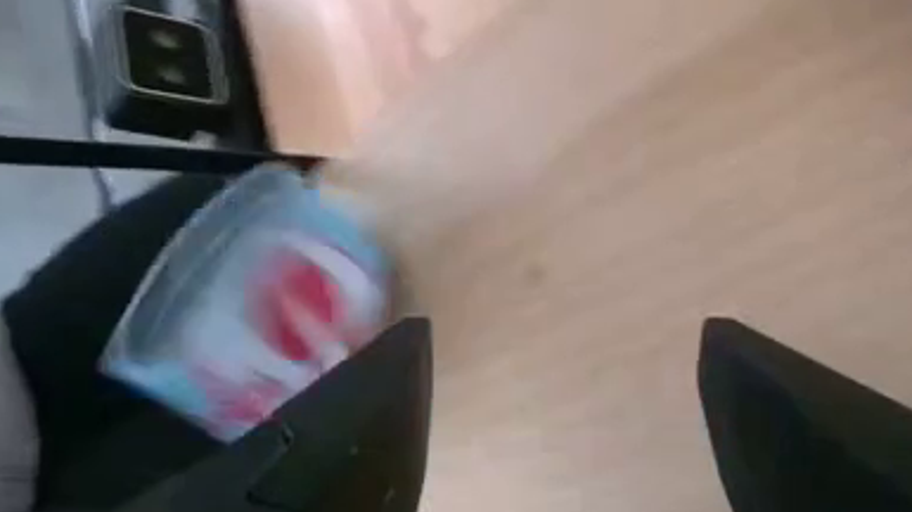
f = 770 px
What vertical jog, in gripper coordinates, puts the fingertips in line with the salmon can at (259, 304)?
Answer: Down 3.4 cm
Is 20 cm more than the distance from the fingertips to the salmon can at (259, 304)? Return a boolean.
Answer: True
